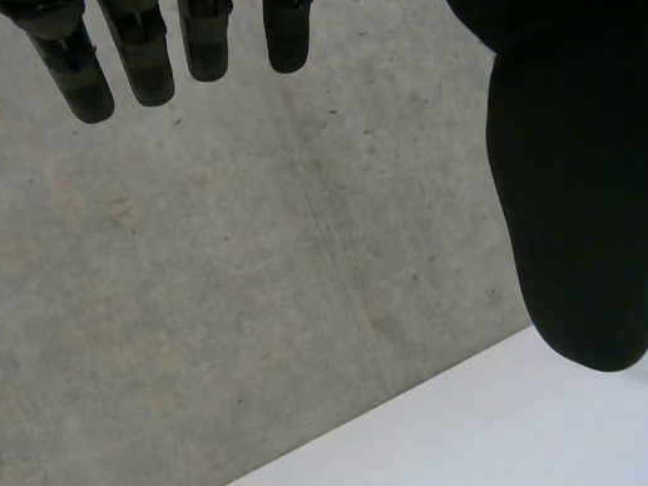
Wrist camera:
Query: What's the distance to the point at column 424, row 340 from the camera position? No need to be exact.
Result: 0.75 m
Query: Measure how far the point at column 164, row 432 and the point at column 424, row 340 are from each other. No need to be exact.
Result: 0.40 m
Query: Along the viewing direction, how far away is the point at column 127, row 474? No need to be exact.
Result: 0.65 m
